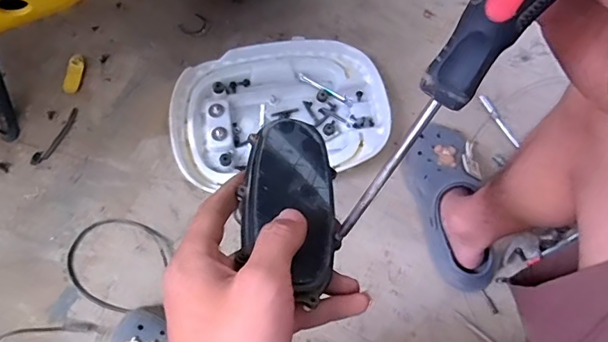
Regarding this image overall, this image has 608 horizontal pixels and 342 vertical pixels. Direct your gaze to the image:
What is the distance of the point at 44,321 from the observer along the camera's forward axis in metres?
0.670

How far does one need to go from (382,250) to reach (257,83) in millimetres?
362

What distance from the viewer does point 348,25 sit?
0.898m

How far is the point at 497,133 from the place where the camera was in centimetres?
80.2

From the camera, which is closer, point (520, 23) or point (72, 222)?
point (520, 23)

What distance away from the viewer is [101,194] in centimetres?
75.4

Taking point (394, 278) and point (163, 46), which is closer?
point (394, 278)

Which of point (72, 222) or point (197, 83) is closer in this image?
point (72, 222)

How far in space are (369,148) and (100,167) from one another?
0.447m

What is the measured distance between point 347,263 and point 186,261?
51.3 centimetres

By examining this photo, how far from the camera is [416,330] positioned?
680 mm

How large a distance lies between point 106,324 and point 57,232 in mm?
171

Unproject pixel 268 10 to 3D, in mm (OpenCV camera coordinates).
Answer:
(-68, -312, 902)

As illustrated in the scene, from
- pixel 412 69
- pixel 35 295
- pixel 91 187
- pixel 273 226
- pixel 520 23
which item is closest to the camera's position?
pixel 520 23

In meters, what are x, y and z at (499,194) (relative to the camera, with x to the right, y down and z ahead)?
(0.217, 0.027, 0.513)

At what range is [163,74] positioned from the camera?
852mm

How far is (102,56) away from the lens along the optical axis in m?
0.857

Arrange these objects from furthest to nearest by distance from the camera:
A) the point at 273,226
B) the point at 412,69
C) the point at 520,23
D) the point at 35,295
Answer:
the point at 412,69 → the point at 35,295 → the point at 273,226 → the point at 520,23

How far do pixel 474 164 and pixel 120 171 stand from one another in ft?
1.883

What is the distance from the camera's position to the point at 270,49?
829 millimetres

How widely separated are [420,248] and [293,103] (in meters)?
0.324

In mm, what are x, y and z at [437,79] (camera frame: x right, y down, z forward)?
(57, -39, 198)

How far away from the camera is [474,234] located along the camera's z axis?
2.103 ft
